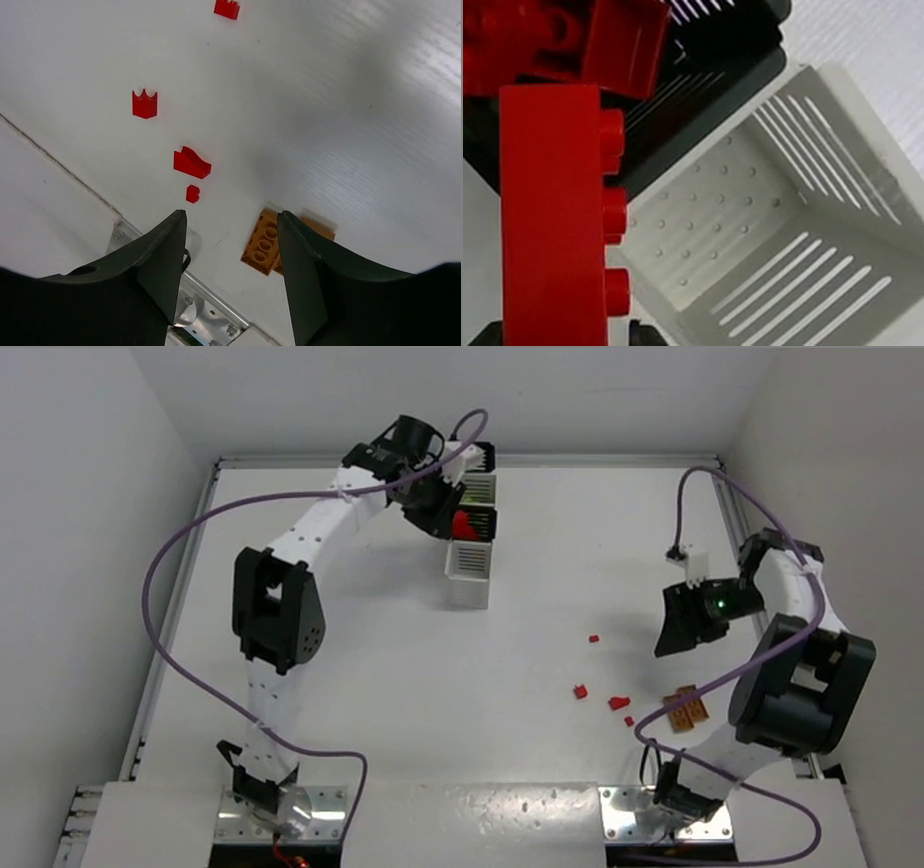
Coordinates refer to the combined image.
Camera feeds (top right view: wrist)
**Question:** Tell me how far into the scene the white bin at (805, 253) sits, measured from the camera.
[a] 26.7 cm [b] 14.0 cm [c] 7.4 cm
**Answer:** a

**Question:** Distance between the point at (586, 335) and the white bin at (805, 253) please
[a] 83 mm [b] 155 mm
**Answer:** b

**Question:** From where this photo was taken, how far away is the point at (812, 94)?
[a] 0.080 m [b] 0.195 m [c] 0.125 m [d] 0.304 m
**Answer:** b

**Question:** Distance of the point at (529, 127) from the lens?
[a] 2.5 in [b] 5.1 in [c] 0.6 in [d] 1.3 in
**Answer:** b

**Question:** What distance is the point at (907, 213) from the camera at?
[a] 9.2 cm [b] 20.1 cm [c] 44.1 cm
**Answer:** b

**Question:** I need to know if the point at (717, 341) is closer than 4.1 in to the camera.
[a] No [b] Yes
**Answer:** a

